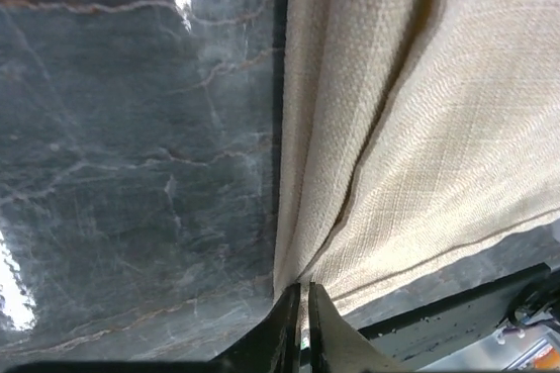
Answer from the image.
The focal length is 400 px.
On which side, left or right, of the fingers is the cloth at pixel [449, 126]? right
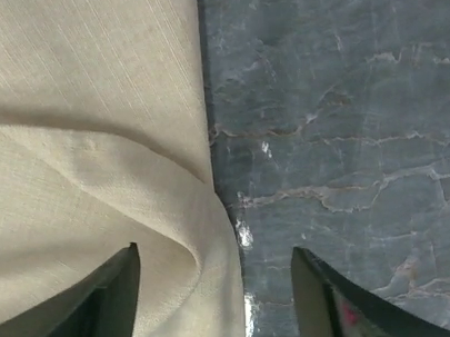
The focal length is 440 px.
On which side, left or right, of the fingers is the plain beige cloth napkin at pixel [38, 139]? left
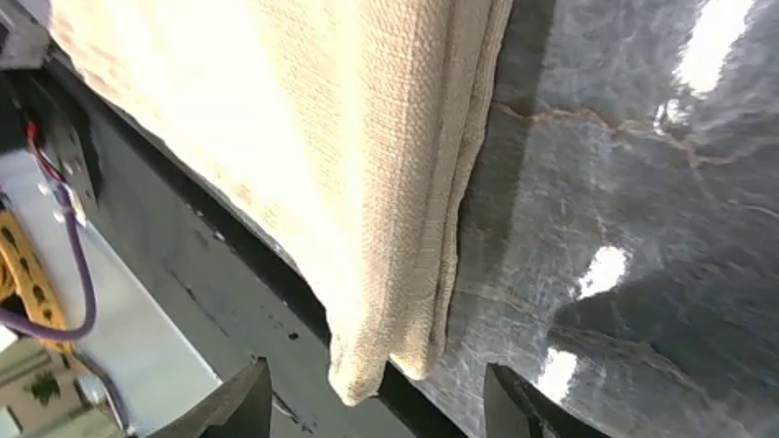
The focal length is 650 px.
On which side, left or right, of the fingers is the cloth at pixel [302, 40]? left
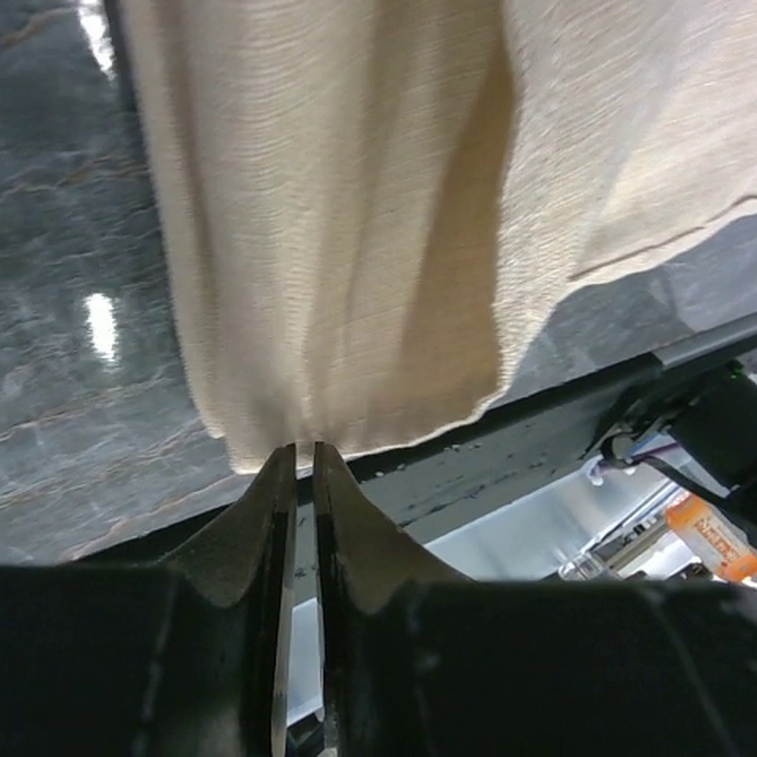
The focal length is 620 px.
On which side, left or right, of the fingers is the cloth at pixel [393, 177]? right
